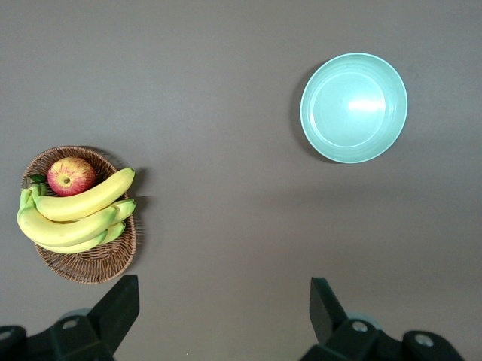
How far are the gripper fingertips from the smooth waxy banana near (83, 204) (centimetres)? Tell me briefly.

roughly 42.4 cm

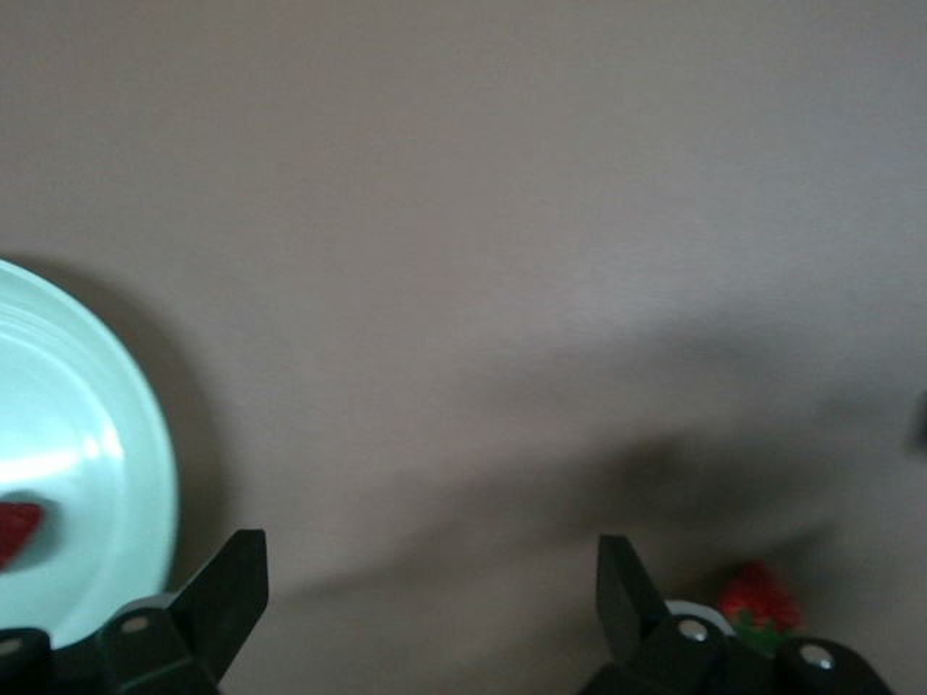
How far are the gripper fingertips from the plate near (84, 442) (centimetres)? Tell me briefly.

roughly 15.6 cm

